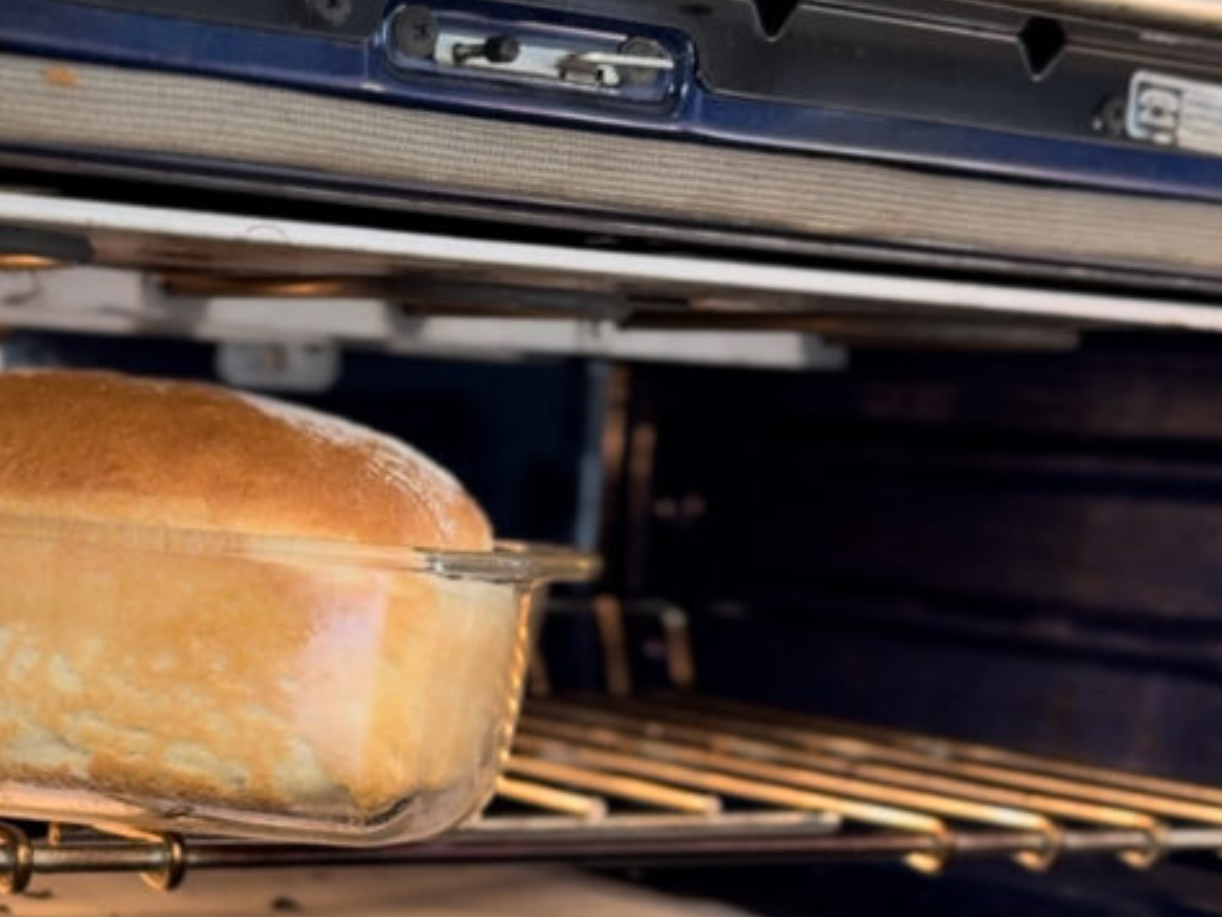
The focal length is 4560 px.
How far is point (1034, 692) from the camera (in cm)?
135.9
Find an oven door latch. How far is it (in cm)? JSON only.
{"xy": [537, 55], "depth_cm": 96.9}
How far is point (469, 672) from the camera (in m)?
1.062
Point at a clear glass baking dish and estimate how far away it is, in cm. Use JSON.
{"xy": [40, 661], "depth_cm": 104.7}
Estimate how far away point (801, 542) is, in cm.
145.2
